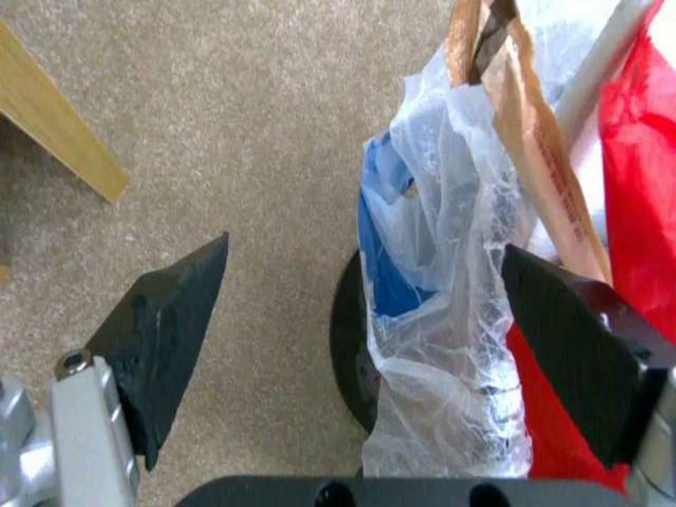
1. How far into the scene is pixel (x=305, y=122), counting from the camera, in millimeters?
384 millimeters.
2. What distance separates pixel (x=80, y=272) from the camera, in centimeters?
30.6 centimeters.
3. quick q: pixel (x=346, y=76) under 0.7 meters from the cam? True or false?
True.
